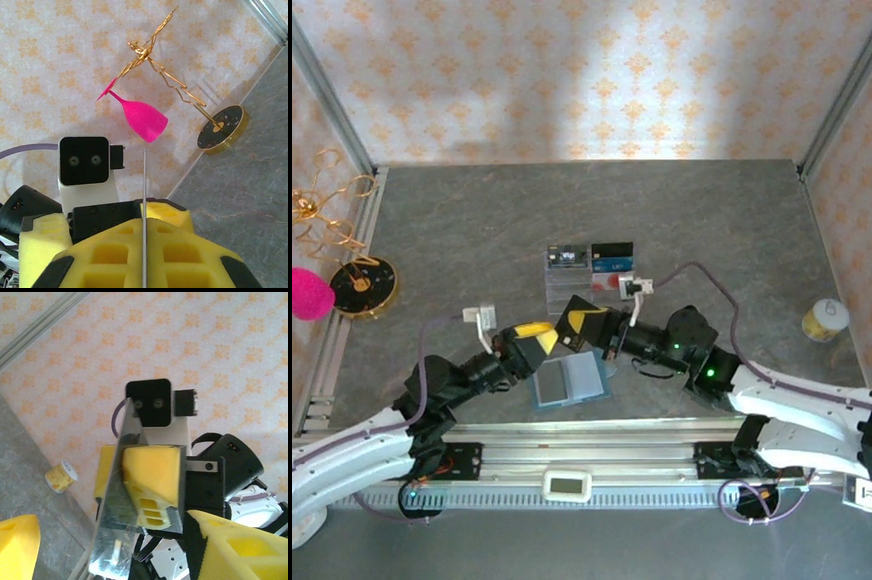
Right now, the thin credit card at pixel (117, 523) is 2.7 cm from the gripper tips.
